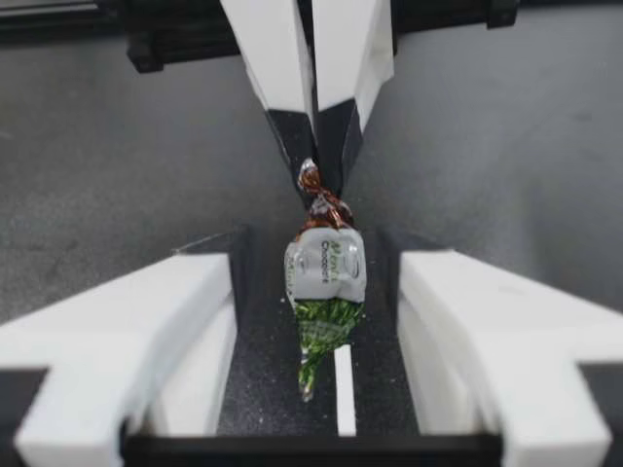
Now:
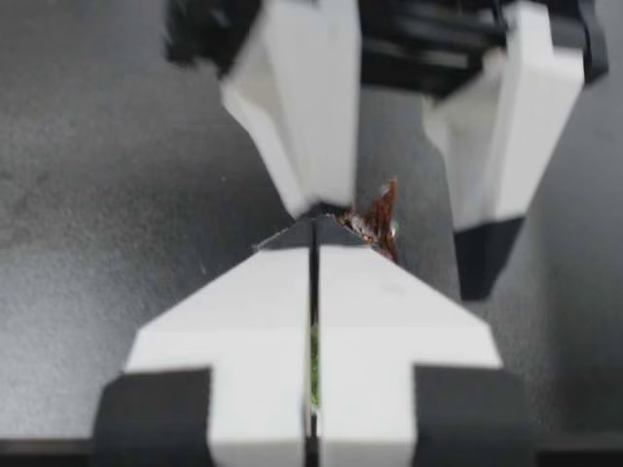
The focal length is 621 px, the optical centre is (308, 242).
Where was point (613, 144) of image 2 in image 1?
[601, 165]
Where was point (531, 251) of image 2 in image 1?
[531, 270]
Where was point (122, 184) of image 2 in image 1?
[142, 245]
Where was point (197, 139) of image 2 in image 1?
[208, 199]
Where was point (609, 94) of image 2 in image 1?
[592, 121]
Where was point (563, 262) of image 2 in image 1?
[563, 278]
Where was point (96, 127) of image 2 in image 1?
[117, 198]
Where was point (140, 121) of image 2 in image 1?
[156, 188]
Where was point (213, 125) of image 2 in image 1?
[223, 185]
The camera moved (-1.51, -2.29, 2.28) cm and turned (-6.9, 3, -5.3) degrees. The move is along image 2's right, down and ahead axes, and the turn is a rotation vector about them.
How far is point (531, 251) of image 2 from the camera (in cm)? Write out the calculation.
Match in image 1: (531, 270)
Lens distortion: small
Without the rotation = (531, 270) rotated by (6.9, -3, 5.3) degrees = (495, 214)
Parallax in y = 214 - 251 = -37 px
Pixels from centre = 214 - 242 = -28 px
Depth = (focal length · move down - pixels from centre · move ahead) / parallax = (621 · (-2.29) - (-28) · 2.28) / (-37) = (-1422.09 - (-63.84)) / (-37) = -1358.25 / (-37) = 36.7 cm
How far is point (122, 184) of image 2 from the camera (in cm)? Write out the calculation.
Match in image 1: (142, 245)
Lens distortion: small
Without the rotation = (142, 245) rotated by (6.9, -3, 5.3) degrees = (109, 152)
Parallax in y = 152 - 184 = -32 px
Pixels from centre = 152 - 242 = -90 px
Depth = (focal length · move down - pixels from centre · move ahead) / parallax = (621 · (-2.29) - (-90) · 2.28) / (-32) = (-1422.09 - (-205.2)) / (-32) = -1216.89 / (-32) = 38.0 cm
